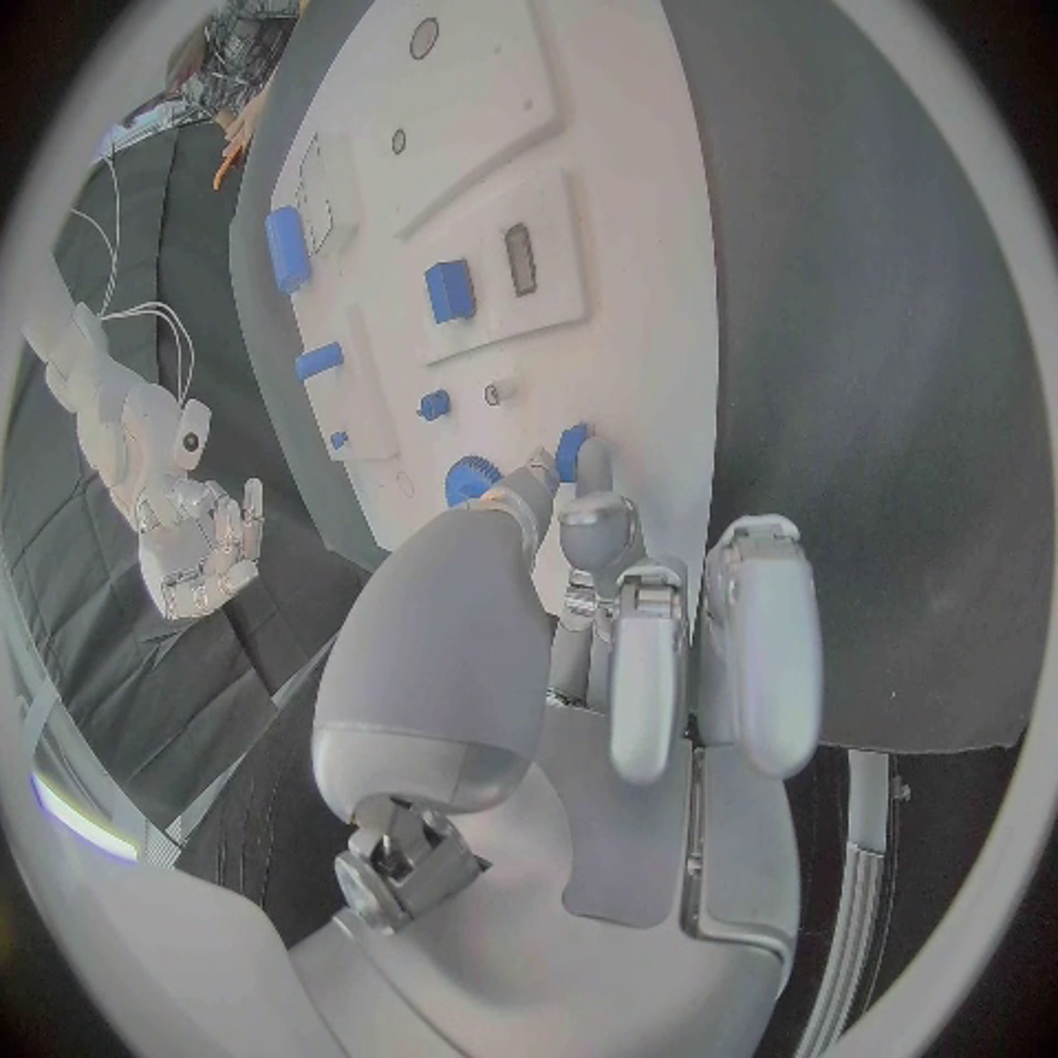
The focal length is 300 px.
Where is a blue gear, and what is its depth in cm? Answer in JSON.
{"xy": [472, 474], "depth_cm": 19.1}
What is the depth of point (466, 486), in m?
0.197
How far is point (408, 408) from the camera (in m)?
0.213
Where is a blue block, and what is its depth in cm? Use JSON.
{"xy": [450, 285], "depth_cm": 11.9}
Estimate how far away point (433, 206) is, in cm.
11.4
